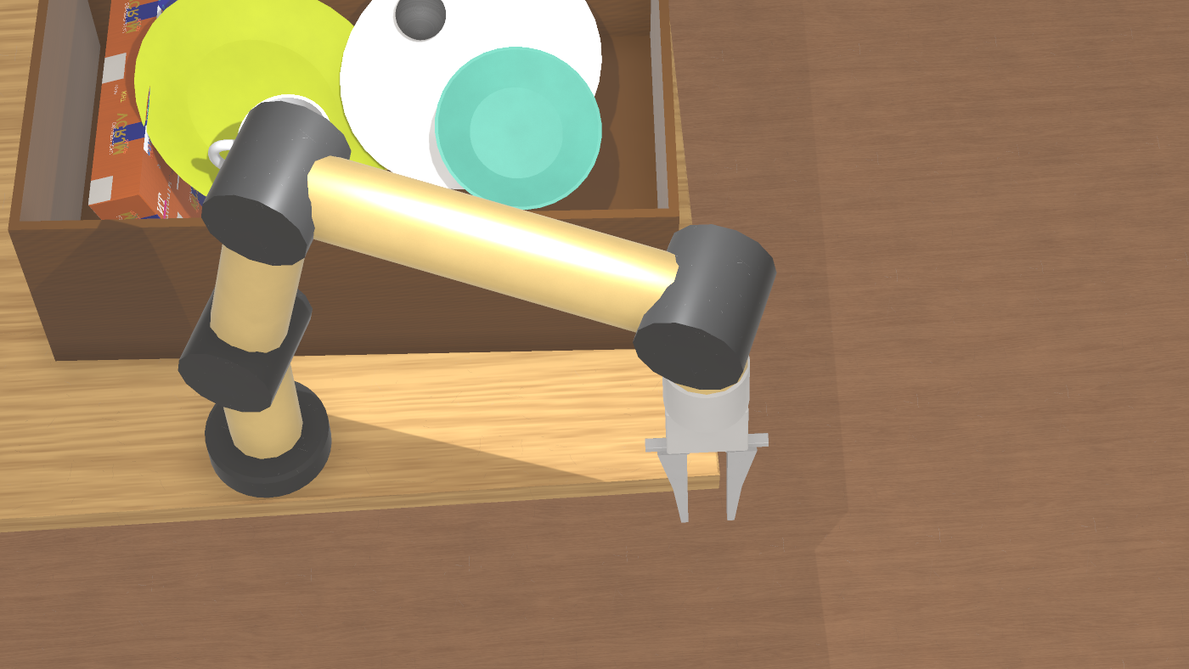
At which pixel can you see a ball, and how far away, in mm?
(420,18), 2308 mm

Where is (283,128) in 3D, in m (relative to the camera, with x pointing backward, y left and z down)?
(-1.865, 0.242, -0.160)

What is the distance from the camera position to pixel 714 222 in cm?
355.3

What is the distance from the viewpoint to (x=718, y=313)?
1.821 m

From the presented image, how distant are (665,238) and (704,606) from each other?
1.133 meters

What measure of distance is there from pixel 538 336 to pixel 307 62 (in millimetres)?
351

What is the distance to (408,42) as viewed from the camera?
2351mm

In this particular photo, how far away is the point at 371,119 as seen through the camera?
231.7cm

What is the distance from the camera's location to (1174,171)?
3.601m

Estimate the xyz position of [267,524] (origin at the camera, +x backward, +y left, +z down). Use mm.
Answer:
(-3282, 448, 260)

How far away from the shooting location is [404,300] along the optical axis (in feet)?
7.383

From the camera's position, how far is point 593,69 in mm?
2292

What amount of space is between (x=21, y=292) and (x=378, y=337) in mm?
367

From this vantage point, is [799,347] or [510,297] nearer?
[510,297]

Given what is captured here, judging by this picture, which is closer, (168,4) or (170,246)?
(170,246)

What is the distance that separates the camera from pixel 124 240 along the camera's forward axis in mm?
2159

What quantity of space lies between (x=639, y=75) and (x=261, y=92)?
0.424m

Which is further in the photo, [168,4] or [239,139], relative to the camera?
[168,4]
